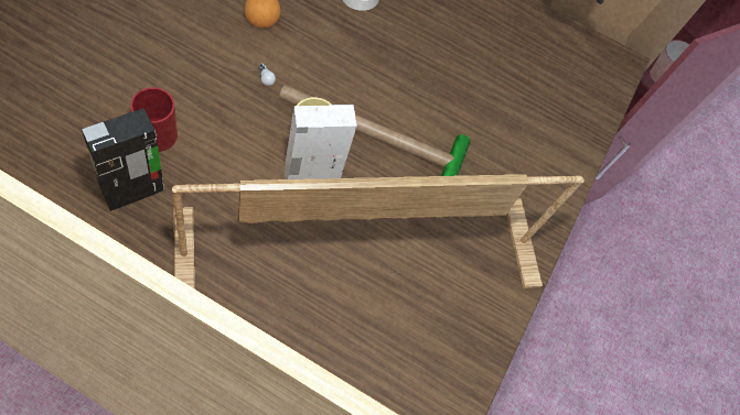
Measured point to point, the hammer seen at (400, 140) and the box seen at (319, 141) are 21.8 centimetres apart.
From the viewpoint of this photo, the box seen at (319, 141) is 103.2 centimetres away.
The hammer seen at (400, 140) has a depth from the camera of 120.8 centimetres.
